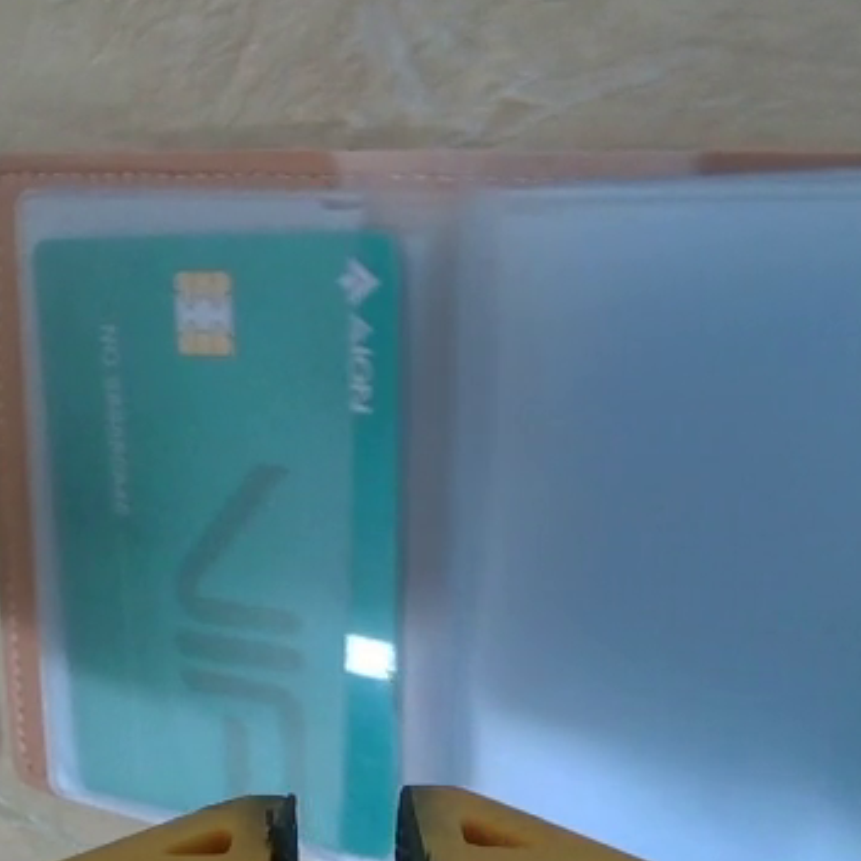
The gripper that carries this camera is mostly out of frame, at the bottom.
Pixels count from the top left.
how far ahead along the gripper direction is the open card holder at (789, 542)
I need it in metres. Answer in JSON.
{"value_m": 0.028}

how far ahead along the gripper direction is the teal card at (215, 569)
I need it in metres. Answer in JSON.
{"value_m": 0.047}

What up/down adjustment of the end effector, in its own frame, centers it on the open card holder at (789, 542)? I need it in metres. Answer in JSON. Positive means down.
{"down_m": -0.017}

how far left or right do the fingers have to go to be in line with the open card holder at (789, 542)
I need it in metres. Answer in JSON. Count right as positive.
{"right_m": 0.050}

My fingers vs the teal card at (215, 569): how far apart, left to right? I need it in metres. Answer in JSON. Count right as positive.
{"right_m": -0.019}

In the gripper's own coordinates, how far up or down is the teal card at (215, 569) from its approach axis? I need it in metres. Answer in JSON. Use signs: + is down.
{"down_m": -0.001}

